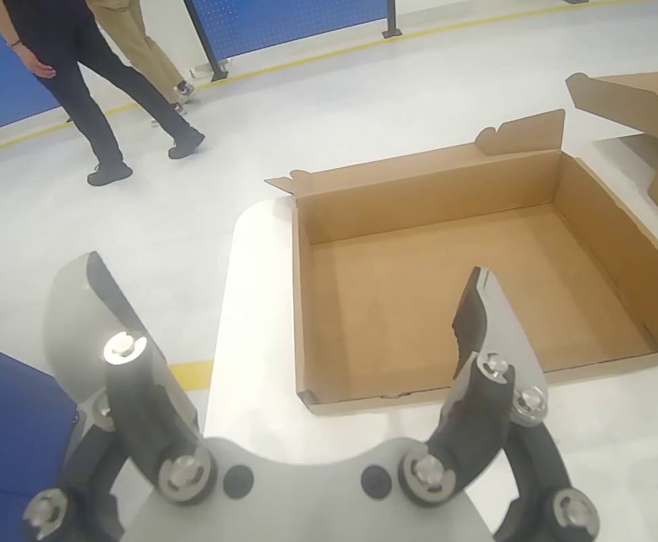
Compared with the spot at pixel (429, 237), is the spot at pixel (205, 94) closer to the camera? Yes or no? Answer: No.
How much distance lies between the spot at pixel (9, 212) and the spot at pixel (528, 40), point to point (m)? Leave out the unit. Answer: 3.84
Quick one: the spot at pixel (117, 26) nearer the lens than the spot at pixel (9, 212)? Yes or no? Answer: Yes.
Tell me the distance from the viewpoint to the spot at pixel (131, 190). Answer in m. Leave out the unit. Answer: 1.92
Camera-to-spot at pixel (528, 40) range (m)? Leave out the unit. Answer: 2.19
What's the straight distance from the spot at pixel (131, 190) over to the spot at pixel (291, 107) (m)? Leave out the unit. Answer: 1.18
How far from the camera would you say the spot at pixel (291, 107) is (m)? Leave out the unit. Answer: 2.17
